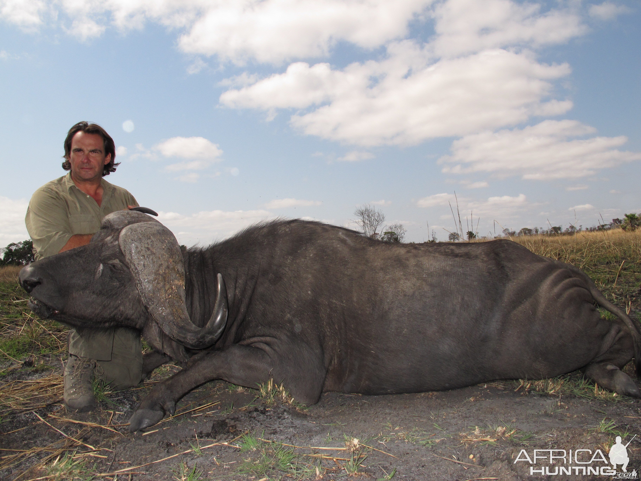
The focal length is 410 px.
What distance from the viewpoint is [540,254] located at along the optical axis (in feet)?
29.4

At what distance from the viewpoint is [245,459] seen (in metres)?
2.72

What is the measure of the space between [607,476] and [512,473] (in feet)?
1.81

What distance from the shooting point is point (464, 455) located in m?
2.71

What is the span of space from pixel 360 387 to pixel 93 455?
2.21 metres

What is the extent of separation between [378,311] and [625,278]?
221 inches

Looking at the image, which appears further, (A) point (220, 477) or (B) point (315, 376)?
(B) point (315, 376)

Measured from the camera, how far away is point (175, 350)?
4066mm

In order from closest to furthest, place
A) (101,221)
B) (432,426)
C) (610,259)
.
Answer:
(432,426), (101,221), (610,259)

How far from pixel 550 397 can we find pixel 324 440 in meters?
2.24

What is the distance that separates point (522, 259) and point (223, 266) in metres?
2.95

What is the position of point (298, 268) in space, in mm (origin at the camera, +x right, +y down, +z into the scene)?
(-216, 269, 4008)

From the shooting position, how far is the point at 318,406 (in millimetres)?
3807

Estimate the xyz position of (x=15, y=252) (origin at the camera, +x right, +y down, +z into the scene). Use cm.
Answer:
(-1478, 56, 2002)

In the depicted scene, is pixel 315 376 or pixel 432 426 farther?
pixel 315 376

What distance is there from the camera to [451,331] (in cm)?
374

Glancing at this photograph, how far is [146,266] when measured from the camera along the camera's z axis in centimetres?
350

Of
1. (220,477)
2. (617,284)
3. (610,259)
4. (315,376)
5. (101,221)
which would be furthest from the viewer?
(610,259)

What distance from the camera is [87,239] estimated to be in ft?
14.6

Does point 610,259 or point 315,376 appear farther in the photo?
point 610,259

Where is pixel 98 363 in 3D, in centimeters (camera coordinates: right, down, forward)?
(-244, 135, 454)

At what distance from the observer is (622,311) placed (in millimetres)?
4062

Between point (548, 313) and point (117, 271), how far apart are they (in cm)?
395
